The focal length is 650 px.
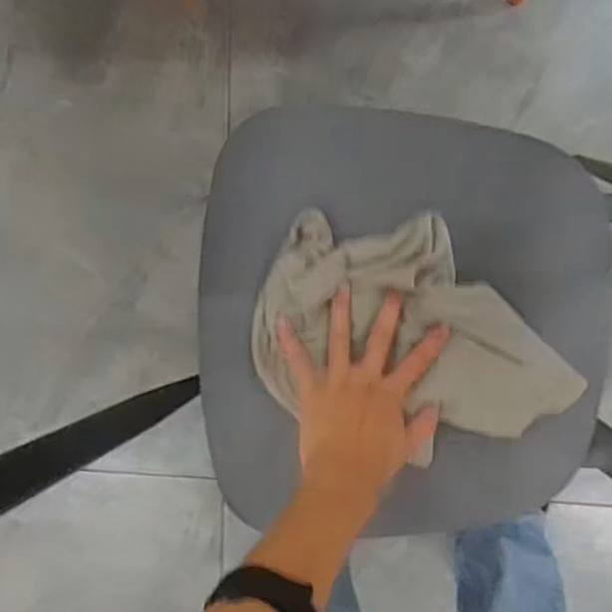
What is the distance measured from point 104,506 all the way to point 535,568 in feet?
2.279

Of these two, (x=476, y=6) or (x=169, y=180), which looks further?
(x=169, y=180)

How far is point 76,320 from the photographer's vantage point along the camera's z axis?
41.37 inches

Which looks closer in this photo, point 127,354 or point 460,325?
point 460,325

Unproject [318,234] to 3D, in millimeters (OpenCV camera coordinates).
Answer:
(11, -63, 576)

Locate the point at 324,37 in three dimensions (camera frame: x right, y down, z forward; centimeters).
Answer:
(2.7, -39.7, 95.6)

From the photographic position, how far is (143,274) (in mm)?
1032

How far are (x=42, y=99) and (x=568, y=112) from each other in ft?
2.640

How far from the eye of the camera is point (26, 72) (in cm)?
102.2

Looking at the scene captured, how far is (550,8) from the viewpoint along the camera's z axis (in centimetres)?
93.0

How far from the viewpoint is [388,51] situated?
37.43 inches

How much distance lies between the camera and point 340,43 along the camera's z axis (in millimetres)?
959

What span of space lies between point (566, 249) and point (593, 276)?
0.115ft

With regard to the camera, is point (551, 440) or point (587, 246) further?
point (551, 440)

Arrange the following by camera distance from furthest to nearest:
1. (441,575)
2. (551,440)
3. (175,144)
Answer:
(441,575), (175,144), (551,440)

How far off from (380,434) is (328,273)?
147mm

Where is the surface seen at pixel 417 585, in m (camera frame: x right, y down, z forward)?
(0.191, 0.480, 1.109)

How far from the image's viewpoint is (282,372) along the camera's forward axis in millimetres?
599

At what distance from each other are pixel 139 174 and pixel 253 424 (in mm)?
546

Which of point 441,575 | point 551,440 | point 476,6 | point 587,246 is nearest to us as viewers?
point 587,246

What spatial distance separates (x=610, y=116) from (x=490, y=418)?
1.954ft

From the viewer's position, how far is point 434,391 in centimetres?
59.7

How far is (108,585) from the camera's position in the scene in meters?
1.116
